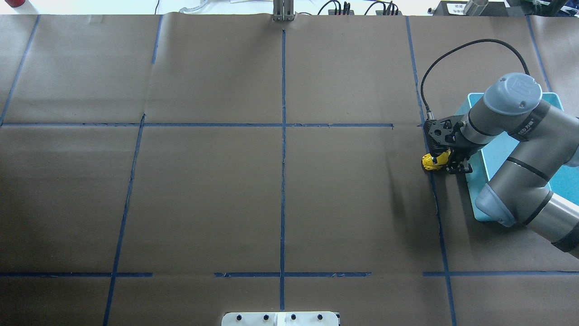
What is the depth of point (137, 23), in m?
1.024
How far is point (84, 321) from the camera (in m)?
0.712
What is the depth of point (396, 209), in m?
0.818
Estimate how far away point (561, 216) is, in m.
0.522
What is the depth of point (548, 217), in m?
0.531
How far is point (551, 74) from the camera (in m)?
0.975
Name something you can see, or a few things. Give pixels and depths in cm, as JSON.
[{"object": "aluminium frame post", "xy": [283, 10], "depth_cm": 99.2}, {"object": "red cylinder object", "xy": [12, 3], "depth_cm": 117.2}]
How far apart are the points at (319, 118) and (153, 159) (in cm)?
47.1
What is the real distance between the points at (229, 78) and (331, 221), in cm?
51.8
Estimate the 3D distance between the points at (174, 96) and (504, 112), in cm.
81.4
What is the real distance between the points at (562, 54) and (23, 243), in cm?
160.7
